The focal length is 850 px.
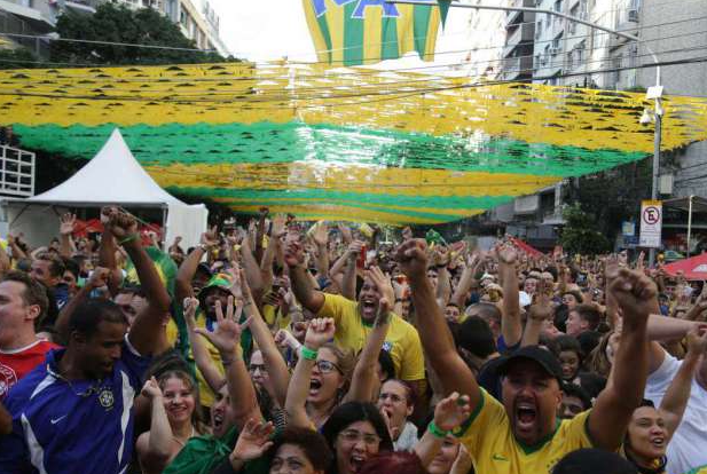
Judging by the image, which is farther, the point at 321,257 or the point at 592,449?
the point at 321,257

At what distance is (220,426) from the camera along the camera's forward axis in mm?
3957

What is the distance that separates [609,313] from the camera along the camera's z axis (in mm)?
7173

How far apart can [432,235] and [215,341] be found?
812 cm

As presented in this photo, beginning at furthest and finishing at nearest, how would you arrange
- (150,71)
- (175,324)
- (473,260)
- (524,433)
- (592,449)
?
(150,71)
(473,260)
(175,324)
(524,433)
(592,449)

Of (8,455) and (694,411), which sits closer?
(8,455)

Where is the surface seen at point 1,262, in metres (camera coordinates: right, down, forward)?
(-3.13, 0.23, 7.57)

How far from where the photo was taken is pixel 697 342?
3729 mm

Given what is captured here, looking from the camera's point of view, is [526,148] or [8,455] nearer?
[8,455]

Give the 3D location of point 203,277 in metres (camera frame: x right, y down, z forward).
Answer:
(-1.42, 0.39, 8.08)

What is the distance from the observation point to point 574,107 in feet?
45.8

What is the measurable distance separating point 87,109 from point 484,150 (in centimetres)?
762

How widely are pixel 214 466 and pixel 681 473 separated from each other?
224cm

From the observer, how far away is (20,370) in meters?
3.98

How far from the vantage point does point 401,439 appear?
4469mm

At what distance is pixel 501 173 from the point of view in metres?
18.5

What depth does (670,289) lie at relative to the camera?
15.0 m

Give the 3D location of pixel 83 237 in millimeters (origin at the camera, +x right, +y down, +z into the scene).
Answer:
(-5188, 11, 16345)

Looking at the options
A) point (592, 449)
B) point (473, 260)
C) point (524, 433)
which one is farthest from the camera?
point (473, 260)

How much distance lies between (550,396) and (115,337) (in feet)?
5.83

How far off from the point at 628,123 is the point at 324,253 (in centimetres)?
755

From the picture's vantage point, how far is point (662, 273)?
1237 cm

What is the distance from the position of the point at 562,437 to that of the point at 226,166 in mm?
18929
